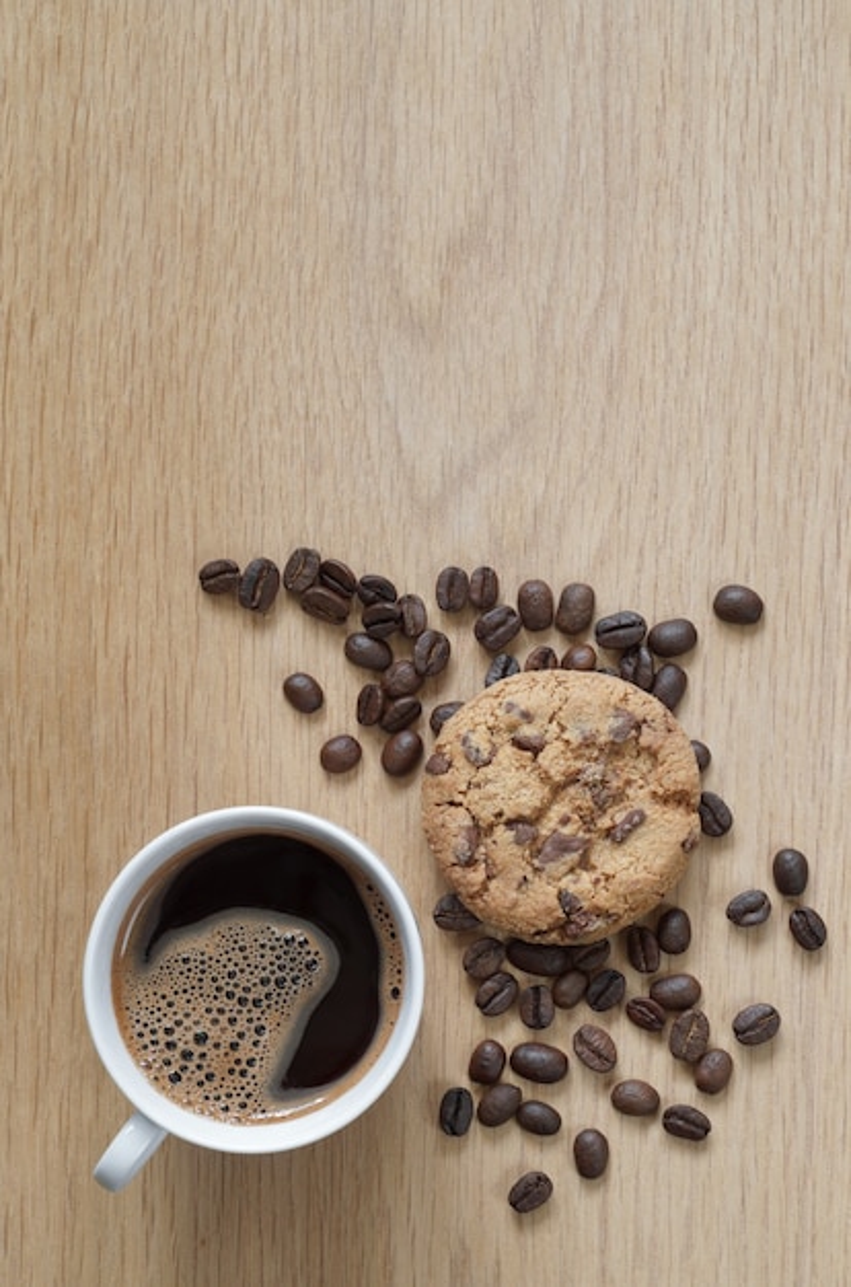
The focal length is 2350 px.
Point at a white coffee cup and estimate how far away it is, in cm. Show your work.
Pixel: (124, 1061)
Edges: (116, 1189), (325, 823)
Size in pixels = √((325 - 116)² + (1189 - 823)²) = 421 px
Physical size ≈ 9.4 cm
Depth = focal length · physical size / size in pixels = 2350 · 9.4 / 421 = 52.5 cm
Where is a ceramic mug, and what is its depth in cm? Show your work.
Pixel: (198, 946)
Edges: (116, 1189), (338, 827)
Size in pixels = √((338 - 116)² + (1189 - 827)²) = 425 px
Physical size ≈ 9.7 cm
Depth = focal length · physical size / size in pixels = 2350 · 9.7 / 425 = 53.6 cm
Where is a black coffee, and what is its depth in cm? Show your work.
Pixel: (257, 979)
Edges: (140, 1065), (375, 889)
Size in pixels = √((375 - 140)² + (1065 - 889)²) = 294 px
Physical size ≈ 6.7 cm
Depth = focal length · physical size / size in pixels = 2350 · 6.7 / 294 = 53.6 cm
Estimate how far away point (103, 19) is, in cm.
56.9
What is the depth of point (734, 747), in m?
0.567
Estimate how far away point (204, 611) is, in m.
0.571
